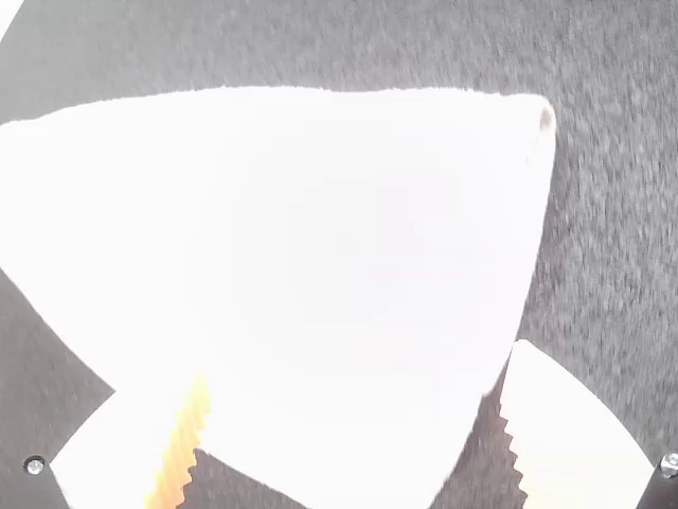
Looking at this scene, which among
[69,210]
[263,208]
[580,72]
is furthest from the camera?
[69,210]

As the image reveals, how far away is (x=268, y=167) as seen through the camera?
0.846 feet

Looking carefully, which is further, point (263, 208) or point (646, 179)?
point (263, 208)

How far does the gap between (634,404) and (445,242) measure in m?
0.089

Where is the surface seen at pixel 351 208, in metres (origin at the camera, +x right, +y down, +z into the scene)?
(0.002, -0.022, 0.229)

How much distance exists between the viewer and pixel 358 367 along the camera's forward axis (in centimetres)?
20.7

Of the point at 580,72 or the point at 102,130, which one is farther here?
the point at 102,130

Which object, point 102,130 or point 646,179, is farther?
point 102,130

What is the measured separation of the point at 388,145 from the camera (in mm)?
228

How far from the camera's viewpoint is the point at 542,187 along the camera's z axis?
0.630 feet

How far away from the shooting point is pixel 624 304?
0.167 metres

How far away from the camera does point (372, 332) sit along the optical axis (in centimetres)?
20.9

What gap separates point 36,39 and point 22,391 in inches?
15.82

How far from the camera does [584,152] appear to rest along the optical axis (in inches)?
7.39

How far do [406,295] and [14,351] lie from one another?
0.288 m

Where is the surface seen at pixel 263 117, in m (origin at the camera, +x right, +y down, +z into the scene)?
(-0.040, -0.071, 0.270)

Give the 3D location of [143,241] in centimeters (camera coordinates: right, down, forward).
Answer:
(-10.6, -1.3, 28.9)

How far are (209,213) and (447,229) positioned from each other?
0.389 ft

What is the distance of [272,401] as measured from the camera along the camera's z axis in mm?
222

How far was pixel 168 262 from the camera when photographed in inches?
10.79

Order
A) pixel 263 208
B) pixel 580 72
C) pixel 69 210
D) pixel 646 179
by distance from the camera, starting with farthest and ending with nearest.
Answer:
pixel 69 210 > pixel 263 208 > pixel 580 72 > pixel 646 179

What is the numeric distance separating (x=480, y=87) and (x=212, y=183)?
13.4cm

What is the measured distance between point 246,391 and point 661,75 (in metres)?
0.207
